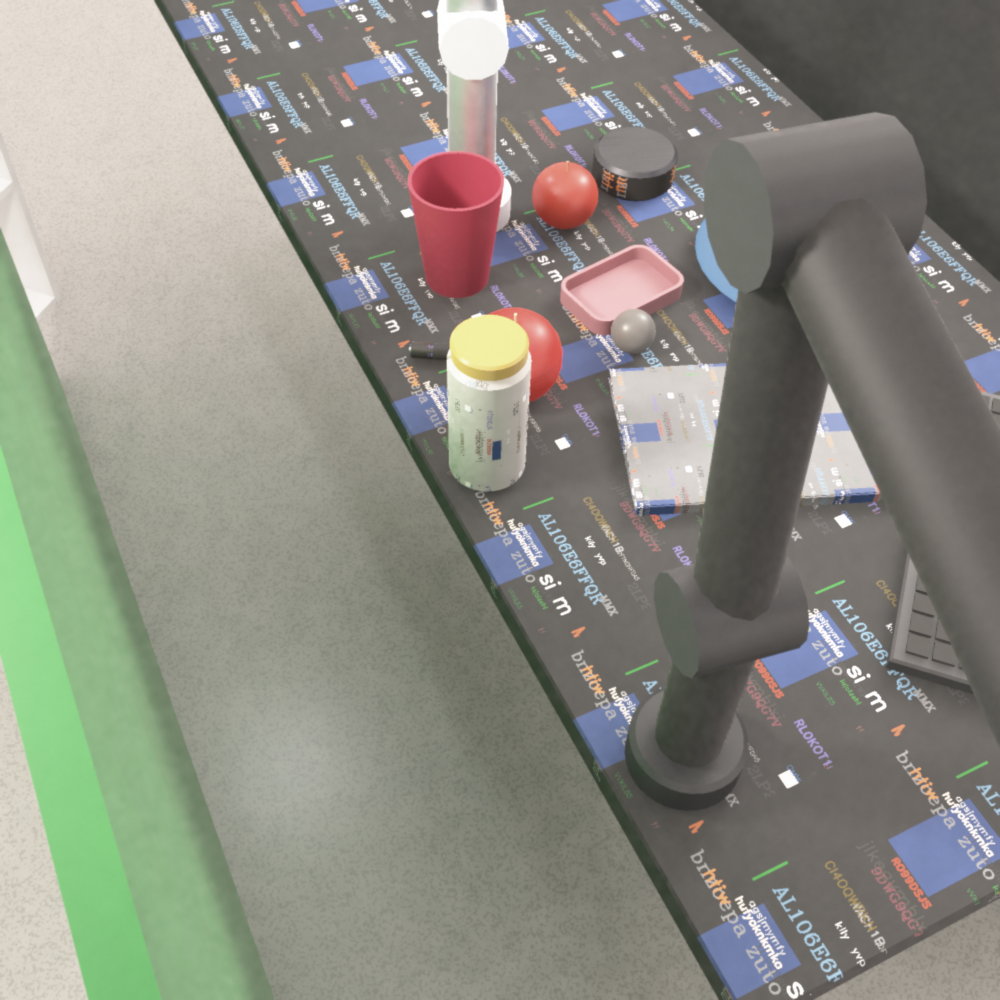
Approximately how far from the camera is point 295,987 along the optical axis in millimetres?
1440

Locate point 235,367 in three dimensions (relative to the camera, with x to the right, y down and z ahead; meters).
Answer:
(-0.470, -0.235, 2.089)

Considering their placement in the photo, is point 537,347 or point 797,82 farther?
point 797,82

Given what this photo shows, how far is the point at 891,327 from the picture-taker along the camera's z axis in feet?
1.398

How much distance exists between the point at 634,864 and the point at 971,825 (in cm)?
81.2

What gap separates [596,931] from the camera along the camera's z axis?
1.490m

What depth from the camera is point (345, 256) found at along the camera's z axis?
44.57 inches

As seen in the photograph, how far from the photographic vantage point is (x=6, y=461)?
49.2cm

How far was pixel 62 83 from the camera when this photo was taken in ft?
8.595

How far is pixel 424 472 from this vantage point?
0.991 meters

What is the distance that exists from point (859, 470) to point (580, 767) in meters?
0.794

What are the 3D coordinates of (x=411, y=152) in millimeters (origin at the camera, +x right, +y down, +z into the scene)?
(-93, -365, 1237)

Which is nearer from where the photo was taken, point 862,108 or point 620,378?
point 620,378

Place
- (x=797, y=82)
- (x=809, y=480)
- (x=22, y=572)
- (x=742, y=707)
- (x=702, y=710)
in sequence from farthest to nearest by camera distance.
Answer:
1. (x=797, y=82)
2. (x=809, y=480)
3. (x=742, y=707)
4. (x=702, y=710)
5. (x=22, y=572)

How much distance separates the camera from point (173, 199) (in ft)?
7.796

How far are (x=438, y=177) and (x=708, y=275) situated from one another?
0.266 metres

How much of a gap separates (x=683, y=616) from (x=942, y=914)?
0.292m
